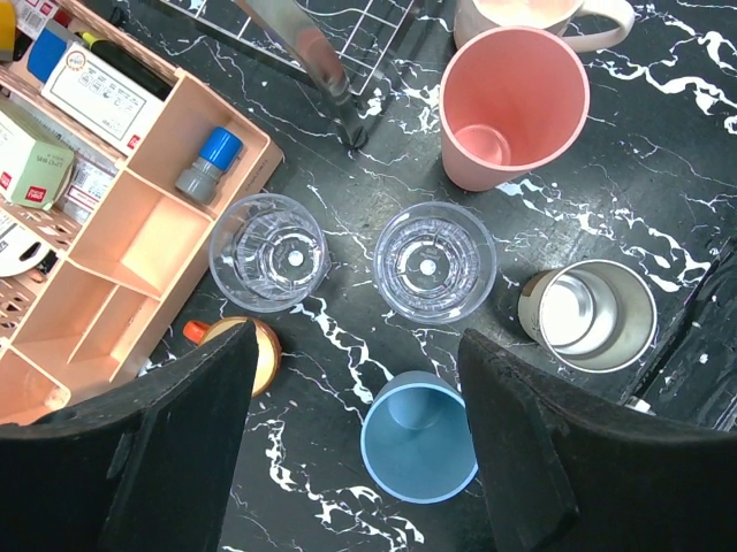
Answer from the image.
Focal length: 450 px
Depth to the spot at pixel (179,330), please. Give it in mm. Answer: 413 mm
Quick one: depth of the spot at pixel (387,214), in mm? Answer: 398 mm
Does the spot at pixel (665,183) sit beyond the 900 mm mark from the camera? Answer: nope
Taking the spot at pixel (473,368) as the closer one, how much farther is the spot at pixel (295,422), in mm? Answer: 278 mm
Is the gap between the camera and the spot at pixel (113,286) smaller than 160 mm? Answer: nope
